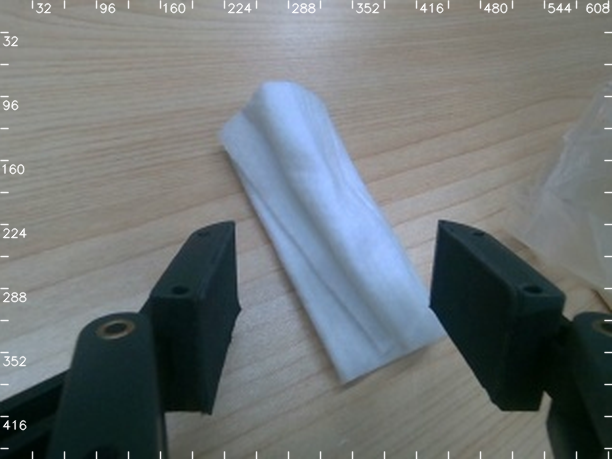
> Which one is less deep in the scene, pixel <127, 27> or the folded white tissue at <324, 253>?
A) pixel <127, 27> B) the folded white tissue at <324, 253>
B)
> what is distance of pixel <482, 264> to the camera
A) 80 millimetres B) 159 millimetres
A)
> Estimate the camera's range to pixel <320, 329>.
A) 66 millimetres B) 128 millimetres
B)
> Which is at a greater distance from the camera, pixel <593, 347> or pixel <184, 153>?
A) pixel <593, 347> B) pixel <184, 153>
B)
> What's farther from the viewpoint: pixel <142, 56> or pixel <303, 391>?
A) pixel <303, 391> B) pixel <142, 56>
B)
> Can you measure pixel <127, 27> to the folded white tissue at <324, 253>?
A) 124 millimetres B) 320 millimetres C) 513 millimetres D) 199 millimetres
A)
